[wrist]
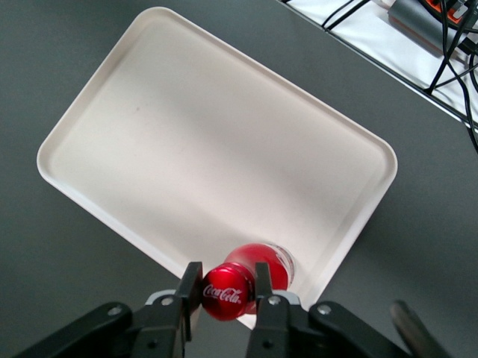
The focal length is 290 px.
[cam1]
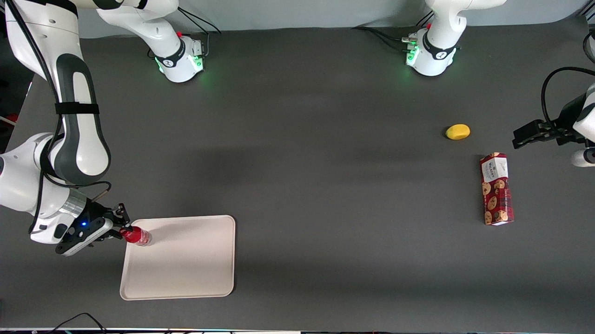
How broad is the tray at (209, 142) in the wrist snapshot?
0.271 meters
